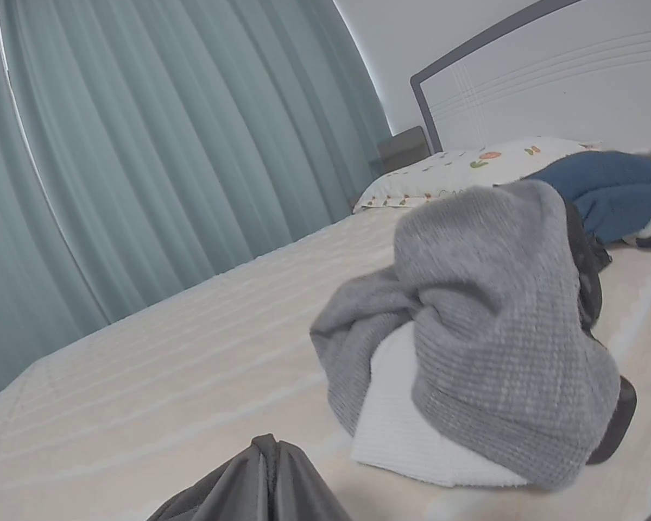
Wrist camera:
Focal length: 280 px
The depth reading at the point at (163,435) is 19.9 cm.
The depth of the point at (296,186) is 131.6 cm.
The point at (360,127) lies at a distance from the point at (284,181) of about 52.9 cm.
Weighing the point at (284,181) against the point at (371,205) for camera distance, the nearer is the point at (371,205).
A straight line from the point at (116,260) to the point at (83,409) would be 102.0 cm long.
